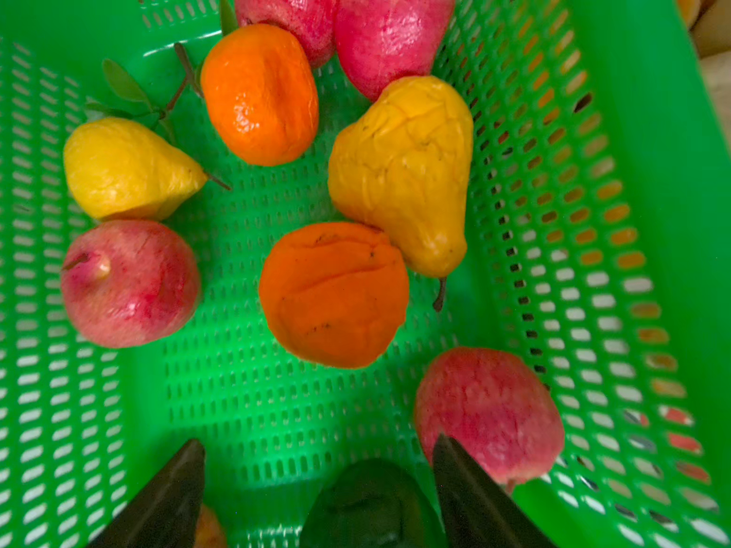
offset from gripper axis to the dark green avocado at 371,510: Right 2.0 centimetres, down 4.0 centimetres.
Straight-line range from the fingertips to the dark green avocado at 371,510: 4.5 centimetres.
